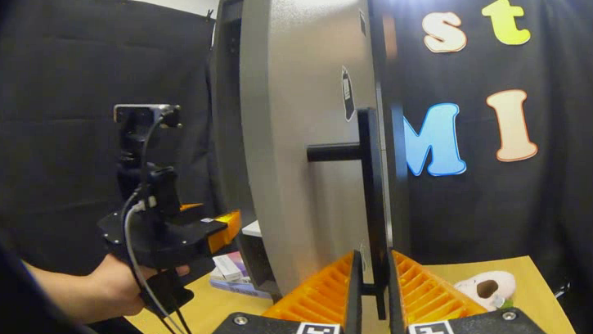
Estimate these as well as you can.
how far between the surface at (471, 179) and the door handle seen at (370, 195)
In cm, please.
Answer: 87 centimetres
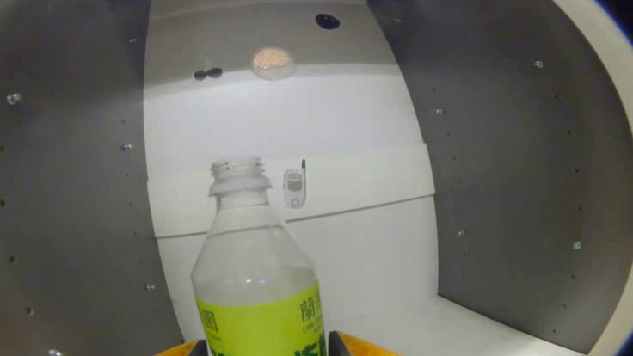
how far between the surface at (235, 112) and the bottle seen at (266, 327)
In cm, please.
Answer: 31 centimetres
